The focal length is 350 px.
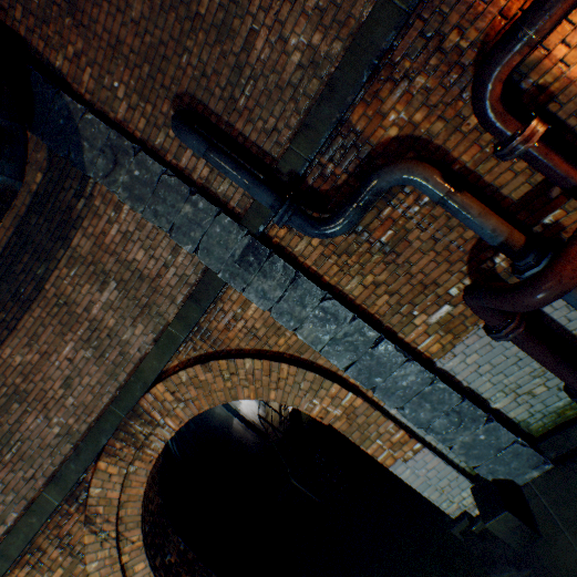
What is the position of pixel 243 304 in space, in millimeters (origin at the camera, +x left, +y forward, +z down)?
(589, 4493, 188)

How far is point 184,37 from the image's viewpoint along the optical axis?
3320 mm

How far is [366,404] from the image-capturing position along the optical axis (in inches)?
179

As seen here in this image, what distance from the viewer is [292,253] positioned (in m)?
4.12

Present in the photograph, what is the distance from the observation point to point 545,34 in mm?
2218

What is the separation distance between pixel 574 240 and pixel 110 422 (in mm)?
5333

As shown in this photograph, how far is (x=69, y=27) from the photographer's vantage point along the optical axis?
141 inches

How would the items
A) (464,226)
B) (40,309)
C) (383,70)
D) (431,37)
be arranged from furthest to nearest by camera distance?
(40,309) > (464,226) > (383,70) > (431,37)

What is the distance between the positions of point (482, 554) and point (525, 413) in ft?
5.81

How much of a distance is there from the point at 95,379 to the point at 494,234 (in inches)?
198

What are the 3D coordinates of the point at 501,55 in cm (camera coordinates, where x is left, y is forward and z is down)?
(-141, 235, -155)

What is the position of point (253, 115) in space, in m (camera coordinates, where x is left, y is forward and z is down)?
(0.37, 3.53, -1.78)

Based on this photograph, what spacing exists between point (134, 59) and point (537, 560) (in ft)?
22.5

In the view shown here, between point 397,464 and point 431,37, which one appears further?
point 397,464

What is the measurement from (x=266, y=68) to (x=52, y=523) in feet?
20.3

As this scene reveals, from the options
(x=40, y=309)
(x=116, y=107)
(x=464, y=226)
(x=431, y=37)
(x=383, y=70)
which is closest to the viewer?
(x=431, y=37)

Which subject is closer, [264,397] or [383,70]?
[383,70]

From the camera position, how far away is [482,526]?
4.72 metres

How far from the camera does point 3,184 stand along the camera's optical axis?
10.5 ft

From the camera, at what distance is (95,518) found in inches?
186

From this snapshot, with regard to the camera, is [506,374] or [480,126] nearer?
[480,126]

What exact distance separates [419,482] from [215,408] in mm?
8376

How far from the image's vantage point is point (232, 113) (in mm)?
3571
